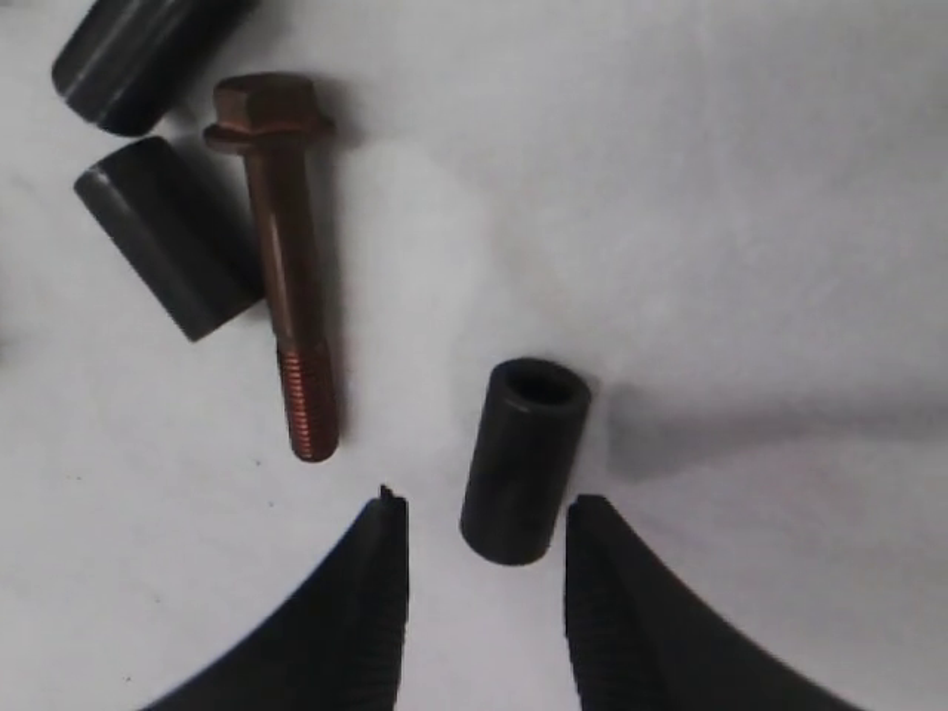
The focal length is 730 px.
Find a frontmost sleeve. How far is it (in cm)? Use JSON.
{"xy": [522, 461], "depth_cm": 12.6}
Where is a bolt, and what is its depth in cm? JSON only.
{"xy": [285, 267], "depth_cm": 13.3}
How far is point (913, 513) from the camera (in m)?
0.128
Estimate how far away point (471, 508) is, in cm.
13.6
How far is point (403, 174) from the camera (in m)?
0.129
